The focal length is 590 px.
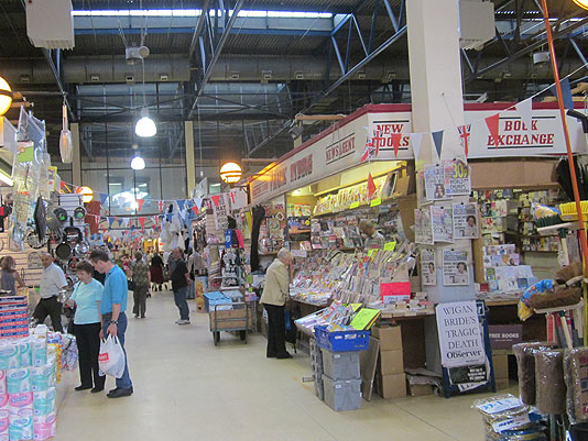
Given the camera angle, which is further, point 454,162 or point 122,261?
point 122,261

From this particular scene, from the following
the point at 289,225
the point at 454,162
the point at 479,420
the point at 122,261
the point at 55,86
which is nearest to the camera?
the point at 479,420

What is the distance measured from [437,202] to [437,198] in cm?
7

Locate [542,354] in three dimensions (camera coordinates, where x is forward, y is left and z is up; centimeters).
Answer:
(329, -135, -73)

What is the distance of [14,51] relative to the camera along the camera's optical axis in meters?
14.2

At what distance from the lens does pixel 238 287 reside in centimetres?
1084

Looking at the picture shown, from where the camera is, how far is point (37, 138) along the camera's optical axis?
8744 millimetres

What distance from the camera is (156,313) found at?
14.4m

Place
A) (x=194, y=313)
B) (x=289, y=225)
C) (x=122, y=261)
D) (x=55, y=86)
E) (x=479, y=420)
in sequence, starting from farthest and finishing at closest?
(x=122, y=261) → (x=55, y=86) → (x=194, y=313) → (x=289, y=225) → (x=479, y=420)

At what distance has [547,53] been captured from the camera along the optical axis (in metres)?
12.1

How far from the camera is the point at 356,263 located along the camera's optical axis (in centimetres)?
798

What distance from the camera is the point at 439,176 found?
6001 millimetres

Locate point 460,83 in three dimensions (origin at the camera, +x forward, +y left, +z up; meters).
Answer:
(6.31, -1.73, 1.43)

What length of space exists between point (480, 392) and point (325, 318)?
1.89 m

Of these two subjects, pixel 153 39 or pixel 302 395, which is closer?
pixel 302 395

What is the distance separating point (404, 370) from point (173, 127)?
18.0m

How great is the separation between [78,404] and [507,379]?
14.8 feet

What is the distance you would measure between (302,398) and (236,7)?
661 centimetres

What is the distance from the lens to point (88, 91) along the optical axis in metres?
20.6

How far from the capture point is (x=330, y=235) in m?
9.18

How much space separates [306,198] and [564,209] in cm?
742

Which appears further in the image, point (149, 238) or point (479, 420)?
point (149, 238)

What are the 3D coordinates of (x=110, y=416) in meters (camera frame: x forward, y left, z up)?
(5.58, 1.78, -1.90)
